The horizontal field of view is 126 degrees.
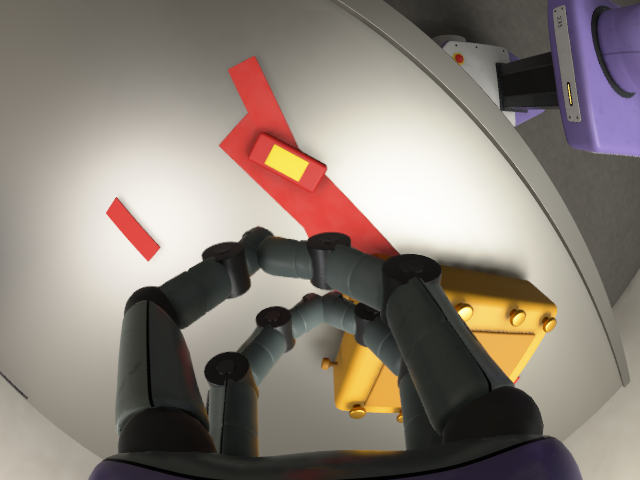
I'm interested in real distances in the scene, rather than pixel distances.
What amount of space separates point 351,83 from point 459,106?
7.43 inches

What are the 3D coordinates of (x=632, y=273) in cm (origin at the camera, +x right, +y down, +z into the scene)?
(261.1, 28.0, 141.4)

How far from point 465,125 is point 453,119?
25 millimetres

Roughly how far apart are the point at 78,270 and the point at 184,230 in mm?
351

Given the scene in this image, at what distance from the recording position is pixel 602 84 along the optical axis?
0.249 m

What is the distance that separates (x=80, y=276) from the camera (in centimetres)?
54.4

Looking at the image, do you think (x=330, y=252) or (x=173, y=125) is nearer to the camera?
(x=330, y=252)

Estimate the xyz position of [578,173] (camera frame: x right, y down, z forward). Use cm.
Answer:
(146.7, -37.7, 116.6)

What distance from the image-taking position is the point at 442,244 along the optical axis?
51.2cm

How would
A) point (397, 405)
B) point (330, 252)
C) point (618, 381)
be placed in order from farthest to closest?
point (618, 381) > point (397, 405) > point (330, 252)

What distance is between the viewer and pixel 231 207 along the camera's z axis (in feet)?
1.601

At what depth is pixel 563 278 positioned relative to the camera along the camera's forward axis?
545 mm

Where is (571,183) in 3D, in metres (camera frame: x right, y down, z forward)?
(1.413, -0.317, 1.189)

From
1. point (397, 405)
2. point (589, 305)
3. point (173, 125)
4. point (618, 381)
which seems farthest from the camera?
point (618, 381)

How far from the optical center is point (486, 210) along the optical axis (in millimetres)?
488

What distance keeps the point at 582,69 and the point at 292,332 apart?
1.674 ft

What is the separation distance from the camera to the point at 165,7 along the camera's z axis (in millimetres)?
352

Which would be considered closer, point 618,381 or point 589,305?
point 589,305

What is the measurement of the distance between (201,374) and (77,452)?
1.957m

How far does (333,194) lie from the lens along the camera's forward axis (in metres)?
0.475

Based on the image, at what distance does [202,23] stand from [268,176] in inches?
11.88

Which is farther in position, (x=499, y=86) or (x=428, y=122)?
(x=499, y=86)

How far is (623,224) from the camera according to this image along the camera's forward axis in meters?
1.266
